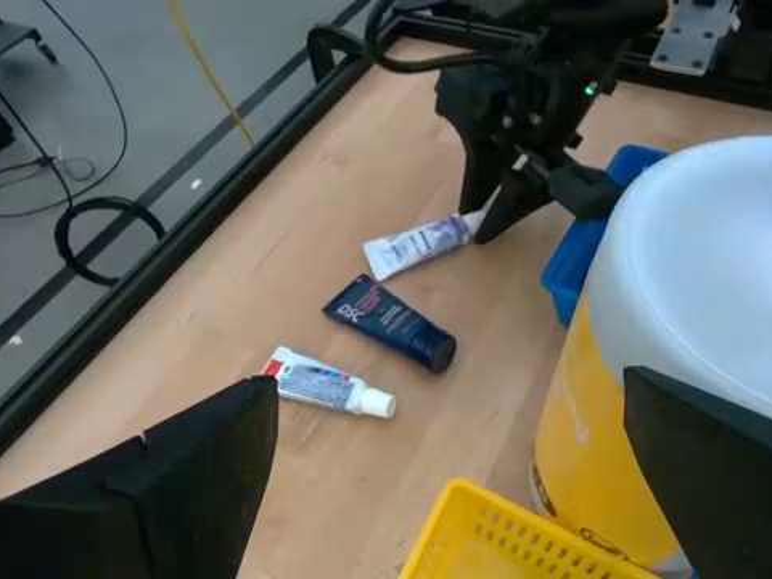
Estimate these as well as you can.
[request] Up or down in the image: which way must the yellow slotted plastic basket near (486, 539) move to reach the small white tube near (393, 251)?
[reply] up
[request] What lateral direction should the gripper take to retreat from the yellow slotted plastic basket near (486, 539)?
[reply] left
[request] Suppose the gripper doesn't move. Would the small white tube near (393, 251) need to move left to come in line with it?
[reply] no
